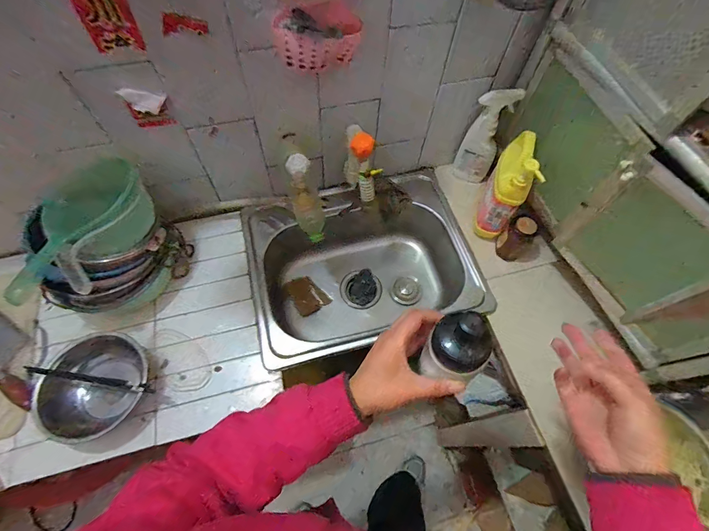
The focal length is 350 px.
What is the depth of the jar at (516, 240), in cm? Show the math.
Edge pixels: (532, 218), (500, 258)
Actual size ~ 11.6 cm
Size in pixels = sqrt((532 - 500)**2 + (258 - 218)**2) = 51 px
Depth = focal length * actual size / size in pixels = 350 * 11.6 / 51 = 79.6 cm
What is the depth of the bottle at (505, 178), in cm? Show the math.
Edge pixels: (532, 131), (482, 238)
Actual size ~ 25.8 cm
Size in pixels = sqrt((532 - 482)**2 + (238 - 131)**2) = 118 px
Depth = focal length * actual size / size in pixels = 350 * 25.8 / 118 = 76.5 cm
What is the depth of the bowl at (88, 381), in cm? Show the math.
Edge pixels: (32, 414), (148, 359)
Actual size ~ 23.7 cm
Size in pixels = sqrt((148 - 32)**2 + (414 - 359)**2) = 128 px
Depth = focal length * actual size / size in pixels = 350 * 23.7 / 128 = 64.8 cm
